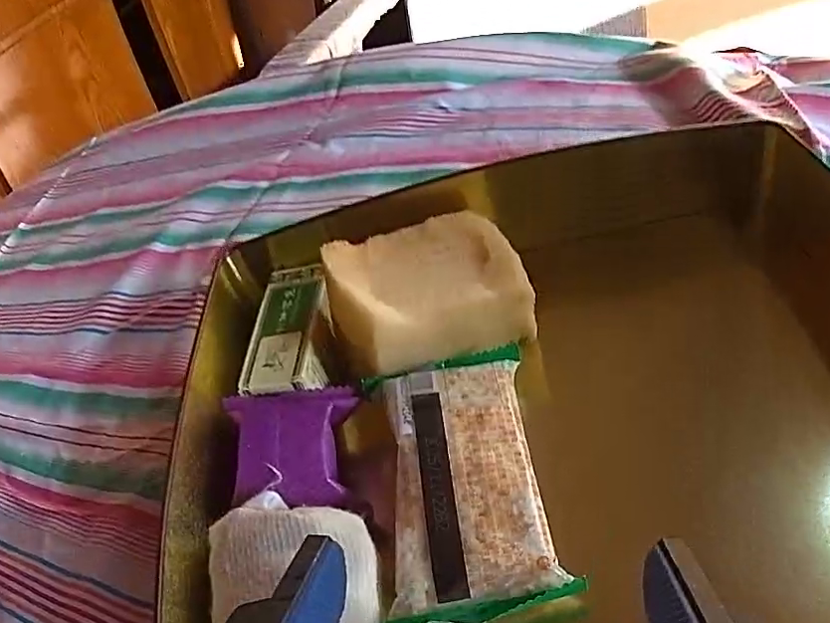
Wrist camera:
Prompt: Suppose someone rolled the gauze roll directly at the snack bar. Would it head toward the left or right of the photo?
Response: right

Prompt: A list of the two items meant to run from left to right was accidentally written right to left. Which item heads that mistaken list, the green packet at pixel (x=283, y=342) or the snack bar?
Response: the snack bar

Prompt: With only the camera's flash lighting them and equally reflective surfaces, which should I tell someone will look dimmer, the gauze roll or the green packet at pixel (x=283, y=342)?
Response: the green packet

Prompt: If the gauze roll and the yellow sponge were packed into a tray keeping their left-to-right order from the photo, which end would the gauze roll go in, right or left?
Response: left

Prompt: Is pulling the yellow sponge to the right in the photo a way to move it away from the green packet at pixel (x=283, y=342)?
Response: yes

